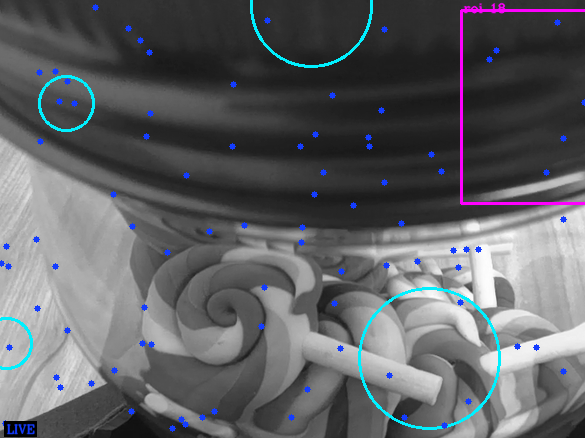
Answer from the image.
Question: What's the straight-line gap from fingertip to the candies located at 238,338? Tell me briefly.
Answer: My estimate: 81 mm.

